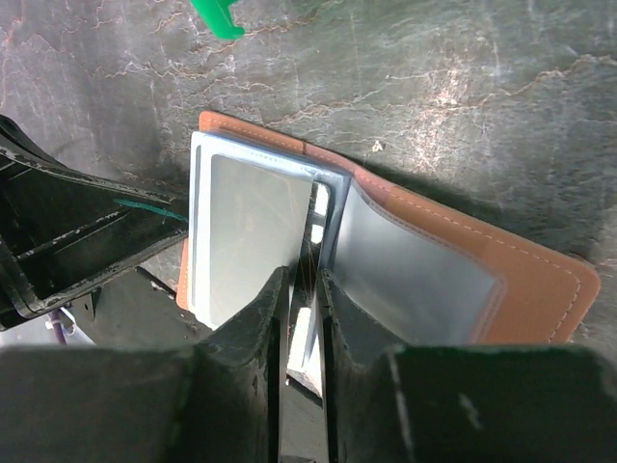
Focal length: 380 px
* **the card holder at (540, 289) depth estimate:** 10.4 centimetres
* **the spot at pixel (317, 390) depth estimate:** 18.5 centimetres
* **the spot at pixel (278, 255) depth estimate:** 15.5 centimetres
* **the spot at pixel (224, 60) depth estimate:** 15.8 centimetres
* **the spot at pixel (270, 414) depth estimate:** 6.7 centimetres
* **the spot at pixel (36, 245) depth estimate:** 16.9 centimetres
